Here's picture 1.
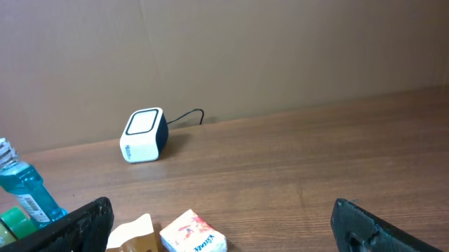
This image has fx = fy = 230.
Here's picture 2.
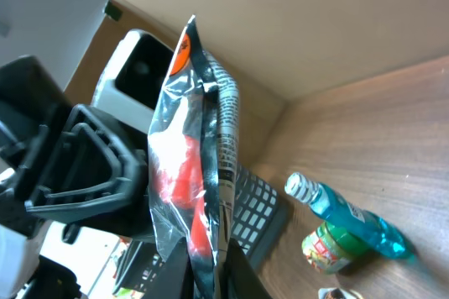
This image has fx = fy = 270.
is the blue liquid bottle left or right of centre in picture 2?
right
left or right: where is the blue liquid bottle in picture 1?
left
